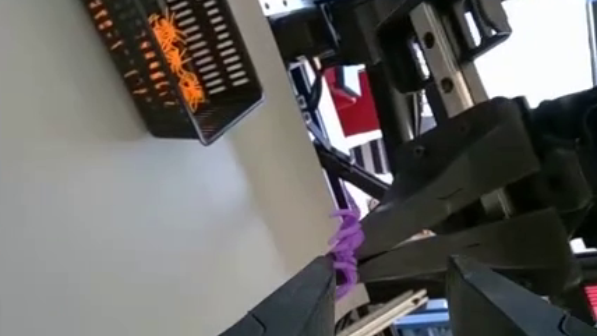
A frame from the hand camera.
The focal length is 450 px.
[INFO] the point at (x=219, y=32) z-depth: 39.6 centimeters.
[INFO] spatial distance the point at (x=219, y=32) to the point at (x=62, y=223): 20.2 centimeters.
[INFO] the point at (x=345, y=69) range from camera: 250.7 centimeters.
